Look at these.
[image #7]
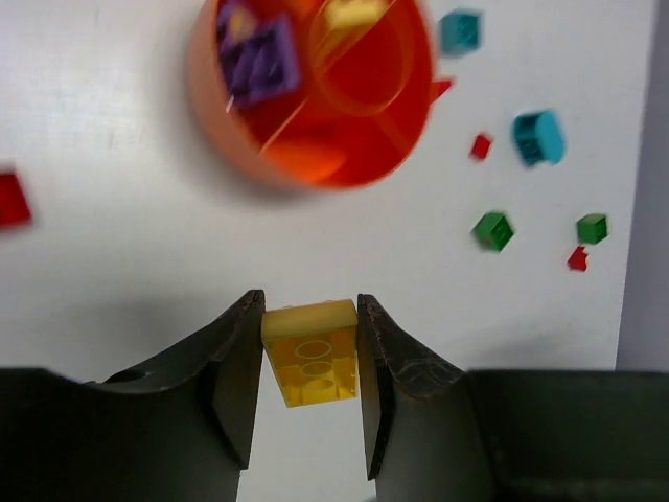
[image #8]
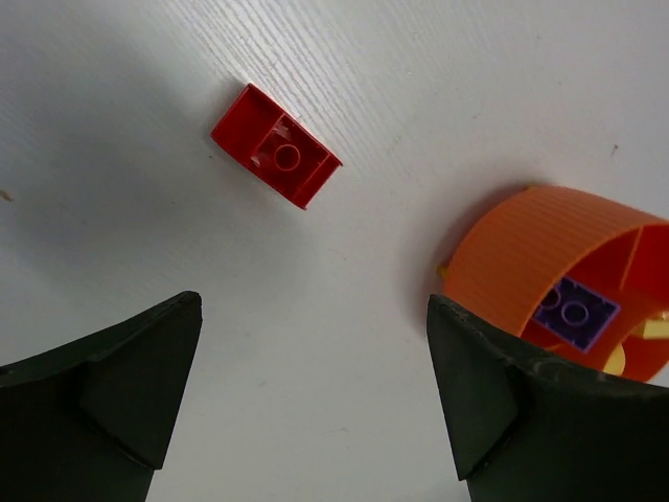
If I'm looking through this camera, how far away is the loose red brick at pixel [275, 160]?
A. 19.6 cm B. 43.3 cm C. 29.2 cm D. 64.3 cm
A. 19.6 cm

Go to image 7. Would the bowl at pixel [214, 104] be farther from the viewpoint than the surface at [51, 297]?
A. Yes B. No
B. No

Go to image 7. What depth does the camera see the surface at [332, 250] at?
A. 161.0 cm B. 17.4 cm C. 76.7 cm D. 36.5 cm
D. 36.5 cm

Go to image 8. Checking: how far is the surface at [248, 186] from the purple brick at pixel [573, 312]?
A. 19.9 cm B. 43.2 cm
A. 19.9 cm

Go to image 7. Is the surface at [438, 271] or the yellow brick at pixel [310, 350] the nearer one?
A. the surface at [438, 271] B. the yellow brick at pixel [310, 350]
B. the yellow brick at pixel [310, 350]

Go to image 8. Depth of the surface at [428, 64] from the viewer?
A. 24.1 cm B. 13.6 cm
A. 24.1 cm

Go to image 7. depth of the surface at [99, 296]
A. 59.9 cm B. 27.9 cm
B. 27.9 cm

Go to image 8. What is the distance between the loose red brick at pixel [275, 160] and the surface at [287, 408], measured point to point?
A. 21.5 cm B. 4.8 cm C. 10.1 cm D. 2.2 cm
A. 21.5 cm

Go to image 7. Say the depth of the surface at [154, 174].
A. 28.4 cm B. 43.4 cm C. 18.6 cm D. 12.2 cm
A. 28.4 cm

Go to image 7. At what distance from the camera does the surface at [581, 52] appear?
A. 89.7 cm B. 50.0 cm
B. 50.0 cm

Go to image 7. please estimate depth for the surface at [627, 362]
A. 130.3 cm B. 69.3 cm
B. 69.3 cm

